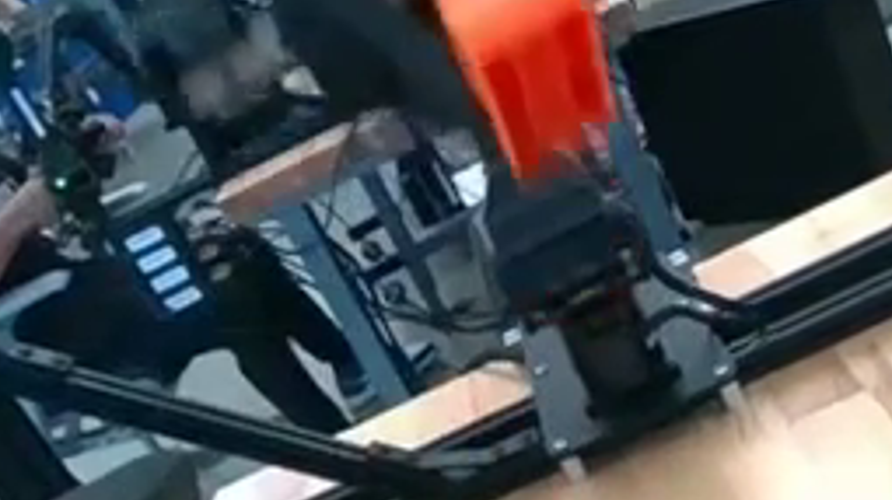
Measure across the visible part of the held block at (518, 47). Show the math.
Physical size: about 4.0 cm
Edge pixels: (462, 76), (600, 7)
Apparent size = sqrt((600 - 462)^2 + (76 - 7)^2) = 154 px
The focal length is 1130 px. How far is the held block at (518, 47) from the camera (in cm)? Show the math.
Distance from the camera = focal length * physical size / apparent size = 1130 * 4.0 / 154 = 29.4 cm
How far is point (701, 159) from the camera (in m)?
2.709
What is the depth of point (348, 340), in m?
1.986
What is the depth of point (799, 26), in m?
2.407
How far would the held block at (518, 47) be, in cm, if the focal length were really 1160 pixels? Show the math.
Distance from the camera = focal length * physical size / apparent size = 1160 * 4.0 / 154 = 30.1 cm
